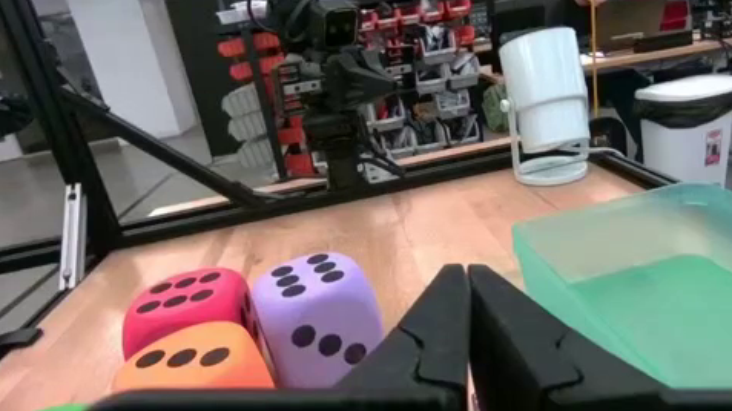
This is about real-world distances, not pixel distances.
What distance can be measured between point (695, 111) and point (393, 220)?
1.992m

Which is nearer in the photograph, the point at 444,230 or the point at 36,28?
the point at 444,230

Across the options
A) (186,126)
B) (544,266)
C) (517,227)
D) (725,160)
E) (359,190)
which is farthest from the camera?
(186,126)

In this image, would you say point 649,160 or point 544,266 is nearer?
point 544,266

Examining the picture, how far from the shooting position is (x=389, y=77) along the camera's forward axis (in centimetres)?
53.9

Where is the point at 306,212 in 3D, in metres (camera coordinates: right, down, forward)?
(-0.088, 0.010, 0.764)

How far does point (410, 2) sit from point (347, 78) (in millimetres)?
1858

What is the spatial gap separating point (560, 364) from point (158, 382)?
277 mm

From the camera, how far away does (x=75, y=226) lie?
0.709 m

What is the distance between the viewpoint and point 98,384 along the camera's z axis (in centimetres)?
44.4

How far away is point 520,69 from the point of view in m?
0.630

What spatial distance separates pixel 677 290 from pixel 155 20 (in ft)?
17.393

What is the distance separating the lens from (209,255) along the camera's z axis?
67.4 cm

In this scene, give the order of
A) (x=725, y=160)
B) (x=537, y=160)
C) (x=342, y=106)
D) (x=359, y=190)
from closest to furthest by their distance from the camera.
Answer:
(x=342, y=106)
(x=537, y=160)
(x=359, y=190)
(x=725, y=160)

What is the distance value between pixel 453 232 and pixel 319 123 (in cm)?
26.2

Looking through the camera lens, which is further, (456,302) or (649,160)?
(649,160)

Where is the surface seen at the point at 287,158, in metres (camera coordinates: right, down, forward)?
(-0.410, -0.252, 2.717)

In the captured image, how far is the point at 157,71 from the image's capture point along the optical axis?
4921 mm

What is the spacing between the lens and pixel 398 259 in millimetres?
547

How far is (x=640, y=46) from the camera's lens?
2.293m

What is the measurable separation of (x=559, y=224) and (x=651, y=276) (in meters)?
0.099

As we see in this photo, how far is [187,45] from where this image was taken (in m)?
3.825

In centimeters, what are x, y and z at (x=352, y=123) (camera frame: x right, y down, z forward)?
(-1.8, -12.0, 72.8)
